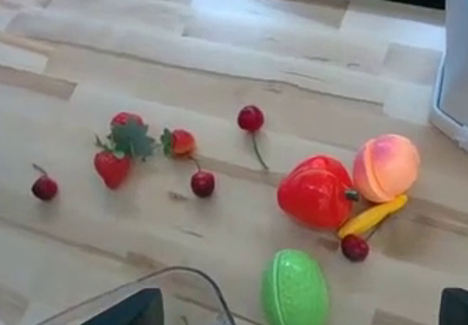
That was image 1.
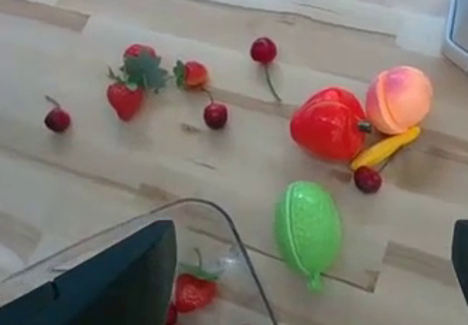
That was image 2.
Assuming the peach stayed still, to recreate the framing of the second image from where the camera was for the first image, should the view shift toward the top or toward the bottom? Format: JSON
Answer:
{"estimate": "toward the bottom"}
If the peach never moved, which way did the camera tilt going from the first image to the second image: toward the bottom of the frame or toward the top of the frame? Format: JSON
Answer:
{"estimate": "toward the bottom of the frame"}
